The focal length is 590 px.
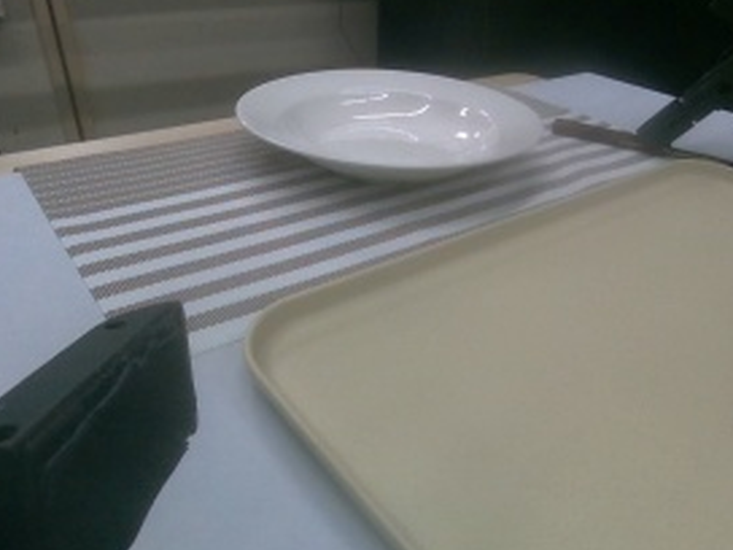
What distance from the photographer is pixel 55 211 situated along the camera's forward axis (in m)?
0.344

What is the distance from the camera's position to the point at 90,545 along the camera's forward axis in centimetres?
6.8

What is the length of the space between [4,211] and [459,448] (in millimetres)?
291

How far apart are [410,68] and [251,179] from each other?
52.36 inches

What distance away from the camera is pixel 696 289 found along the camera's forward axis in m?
0.289

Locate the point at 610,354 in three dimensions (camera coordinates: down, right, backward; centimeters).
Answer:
(3.4, 10.5, -24.4)

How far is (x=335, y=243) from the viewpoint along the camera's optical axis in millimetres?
322

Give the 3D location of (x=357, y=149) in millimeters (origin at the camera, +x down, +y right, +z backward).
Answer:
(-91, -6, -430)

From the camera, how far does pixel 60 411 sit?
0.064m

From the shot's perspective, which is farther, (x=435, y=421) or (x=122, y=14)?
(x=122, y=14)

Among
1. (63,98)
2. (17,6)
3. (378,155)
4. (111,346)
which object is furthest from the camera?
(63,98)

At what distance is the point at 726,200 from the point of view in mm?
380

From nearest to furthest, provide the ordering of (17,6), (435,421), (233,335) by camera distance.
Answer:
(435,421) → (233,335) → (17,6)

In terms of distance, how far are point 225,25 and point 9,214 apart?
136.4 centimetres

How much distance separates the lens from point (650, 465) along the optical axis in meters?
0.194

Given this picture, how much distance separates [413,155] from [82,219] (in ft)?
0.725

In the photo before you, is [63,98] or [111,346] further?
[63,98]

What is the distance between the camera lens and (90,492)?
6.8cm

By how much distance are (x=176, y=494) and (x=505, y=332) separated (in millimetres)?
146

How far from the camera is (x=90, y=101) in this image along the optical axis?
56.24 inches

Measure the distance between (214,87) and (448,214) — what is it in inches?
55.07

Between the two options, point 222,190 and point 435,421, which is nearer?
point 435,421

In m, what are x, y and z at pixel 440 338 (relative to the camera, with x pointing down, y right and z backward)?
(0.027, 0.032, -0.250)
